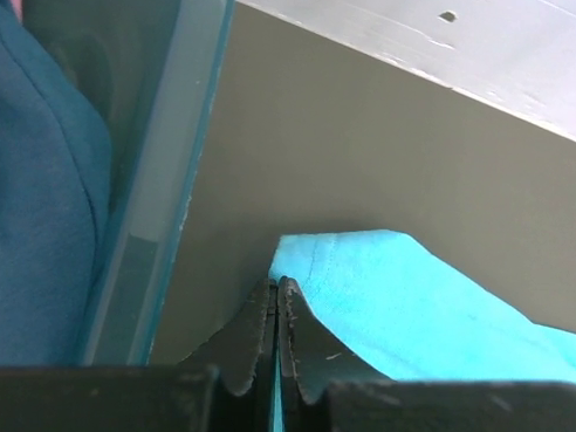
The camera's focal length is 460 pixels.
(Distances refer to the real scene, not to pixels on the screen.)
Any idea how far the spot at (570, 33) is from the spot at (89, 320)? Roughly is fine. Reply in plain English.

The direct distance between the spot at (570, 33) and the spot at (89, 320) works out to 227mm.

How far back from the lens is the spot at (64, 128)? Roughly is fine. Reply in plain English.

The estimated depth of the spot at (64, 128) from the camera is 141mm.

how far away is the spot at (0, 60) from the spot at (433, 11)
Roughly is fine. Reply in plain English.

A straight line from the spot at (433, 11) to the spot at (0, 60) would be 170mm long.

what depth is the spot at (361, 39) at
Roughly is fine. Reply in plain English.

From where the picture was taken, the spot at (361, 39) is about 222mm away.

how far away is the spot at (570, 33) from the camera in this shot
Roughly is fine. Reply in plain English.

The estimated depth of the spot at (570, 33) from the camera is 202mm.

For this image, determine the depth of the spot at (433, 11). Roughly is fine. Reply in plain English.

From the lens, the spot at (433, 11) is about 203mm away.

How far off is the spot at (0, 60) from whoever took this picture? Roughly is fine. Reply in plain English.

The distance between the lens and the spot at (0, 60) is 135mm.

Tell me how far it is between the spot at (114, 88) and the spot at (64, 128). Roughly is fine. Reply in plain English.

A string stretched from the spot at (114, 88) to the spot at (64, 128) would measure 42mm.

